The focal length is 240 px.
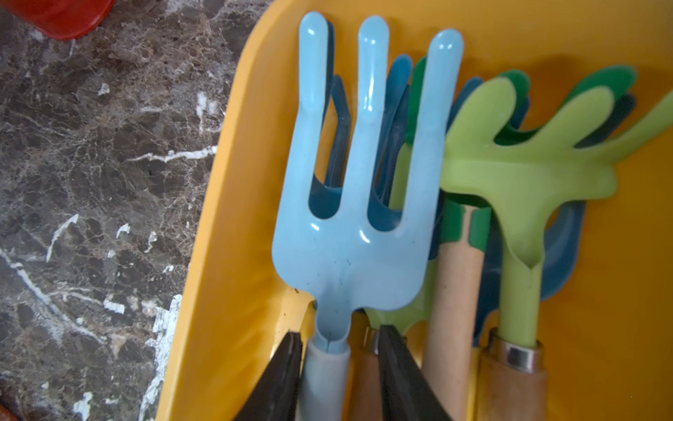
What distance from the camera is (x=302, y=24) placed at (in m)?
0.10

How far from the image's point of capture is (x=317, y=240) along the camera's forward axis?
0.09 m

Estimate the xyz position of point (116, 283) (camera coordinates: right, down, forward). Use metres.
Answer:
(-0.157, 0.049, 0.171)

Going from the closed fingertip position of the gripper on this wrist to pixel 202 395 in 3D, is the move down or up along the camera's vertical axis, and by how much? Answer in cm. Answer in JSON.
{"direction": "down", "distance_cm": 1.9}

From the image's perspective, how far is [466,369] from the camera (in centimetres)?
8.6

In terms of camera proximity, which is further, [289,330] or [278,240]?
[289,330]

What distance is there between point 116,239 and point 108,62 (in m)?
0.13

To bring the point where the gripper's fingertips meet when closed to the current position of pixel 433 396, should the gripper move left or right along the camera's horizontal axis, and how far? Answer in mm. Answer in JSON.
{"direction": "right", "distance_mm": 27}

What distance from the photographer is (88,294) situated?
0.17 meters

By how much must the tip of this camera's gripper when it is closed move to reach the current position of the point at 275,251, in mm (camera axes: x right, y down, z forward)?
(-25, -35, 2)

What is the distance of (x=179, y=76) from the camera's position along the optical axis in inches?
6.74

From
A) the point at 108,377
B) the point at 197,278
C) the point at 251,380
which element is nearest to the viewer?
the point at 197,278

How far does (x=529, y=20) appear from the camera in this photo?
9.0 cm

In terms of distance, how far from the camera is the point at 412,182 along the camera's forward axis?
3.67 inches

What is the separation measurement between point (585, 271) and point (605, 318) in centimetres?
1.7

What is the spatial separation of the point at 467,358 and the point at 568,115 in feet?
0.29

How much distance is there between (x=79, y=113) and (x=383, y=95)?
0.24 m

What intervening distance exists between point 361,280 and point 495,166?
0.07 meters

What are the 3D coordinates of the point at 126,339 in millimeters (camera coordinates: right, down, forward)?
(-147, 85, 167)

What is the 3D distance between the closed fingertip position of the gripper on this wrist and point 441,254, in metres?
0.06

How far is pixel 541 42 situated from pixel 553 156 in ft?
0.14

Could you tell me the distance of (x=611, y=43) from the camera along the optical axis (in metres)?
0.09

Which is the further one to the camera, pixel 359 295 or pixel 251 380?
pixel 251 380

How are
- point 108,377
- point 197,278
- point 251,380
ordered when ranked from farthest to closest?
point 108,377 > point 251,380 > point 197,278

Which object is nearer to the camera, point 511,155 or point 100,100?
point 511,155

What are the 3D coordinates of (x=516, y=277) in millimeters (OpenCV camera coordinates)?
(76, 25, 97)

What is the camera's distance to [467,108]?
8.7 cm
